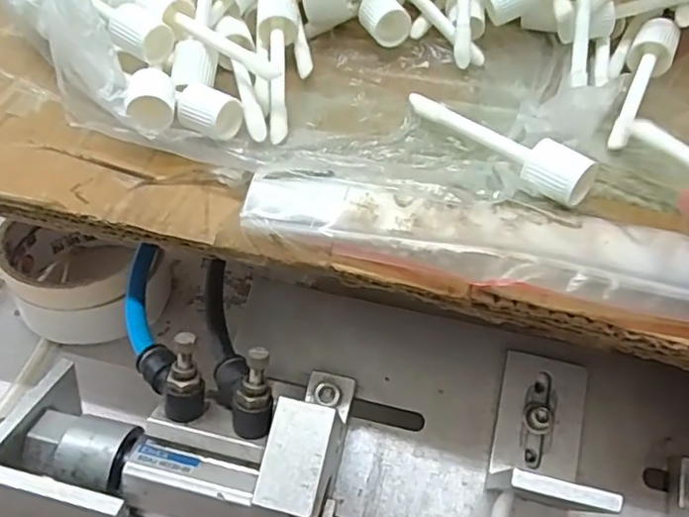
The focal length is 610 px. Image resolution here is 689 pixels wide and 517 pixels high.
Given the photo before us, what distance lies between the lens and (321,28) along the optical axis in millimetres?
298

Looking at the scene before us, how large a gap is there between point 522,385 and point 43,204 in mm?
211

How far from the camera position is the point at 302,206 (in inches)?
8.49

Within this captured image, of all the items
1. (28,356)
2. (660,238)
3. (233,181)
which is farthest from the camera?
(28,356)

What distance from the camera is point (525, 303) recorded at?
0.652ft

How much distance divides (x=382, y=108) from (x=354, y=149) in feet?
0.100

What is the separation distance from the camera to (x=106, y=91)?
238mm

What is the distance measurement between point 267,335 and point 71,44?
0.487 feet

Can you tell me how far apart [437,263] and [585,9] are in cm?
14.5

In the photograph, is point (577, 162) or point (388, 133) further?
point (388, 133)

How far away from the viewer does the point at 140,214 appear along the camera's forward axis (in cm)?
23.1

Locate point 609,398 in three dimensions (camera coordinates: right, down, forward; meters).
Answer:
(0.115, 0.061, 0.267)

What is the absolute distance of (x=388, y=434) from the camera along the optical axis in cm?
27.1

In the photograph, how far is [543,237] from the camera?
199 millimetres

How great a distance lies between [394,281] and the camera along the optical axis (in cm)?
20.8

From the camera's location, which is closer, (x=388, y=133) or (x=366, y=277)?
(x=366, y=277)

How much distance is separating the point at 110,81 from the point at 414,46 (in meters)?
0.137

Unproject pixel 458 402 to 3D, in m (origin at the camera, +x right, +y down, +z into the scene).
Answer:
(0.051, 0.064, 0.272)

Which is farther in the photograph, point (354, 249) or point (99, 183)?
point (99, 183)

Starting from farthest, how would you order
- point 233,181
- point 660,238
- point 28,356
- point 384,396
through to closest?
1. point 28,356
2. point 384,396
3. point 233,181
4. point 660,238

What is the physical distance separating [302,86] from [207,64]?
0.043 meters

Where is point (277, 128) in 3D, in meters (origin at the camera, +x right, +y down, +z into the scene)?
(-0.028, -0.054, 0.252)

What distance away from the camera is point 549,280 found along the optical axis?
0.619ft
